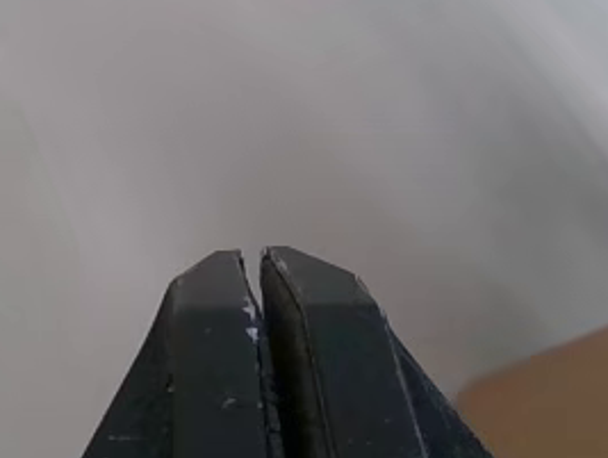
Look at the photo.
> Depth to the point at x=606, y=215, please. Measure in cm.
34.9 cm, roughly.
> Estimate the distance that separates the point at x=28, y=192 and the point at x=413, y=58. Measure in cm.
My estimate is 16.9 cm.
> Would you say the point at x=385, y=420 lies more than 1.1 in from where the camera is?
Yes
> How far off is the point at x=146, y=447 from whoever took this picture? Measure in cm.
6.6 cm.
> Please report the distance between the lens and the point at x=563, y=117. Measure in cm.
Maybe 36.5 cm.
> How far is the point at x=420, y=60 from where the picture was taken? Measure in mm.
Close to 276 mm.
